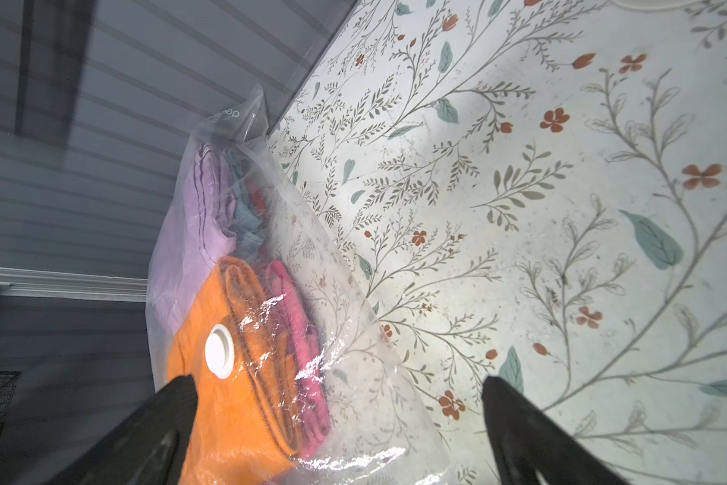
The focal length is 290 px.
The left/right gap between the gripper fingers and the deep pink-red garment near <286, 311> measures 0.071 meters left.
In the pointing direction, the distance still to close between the jaws and the deep pink-red garment near <286, 311> is 0.211 meters.
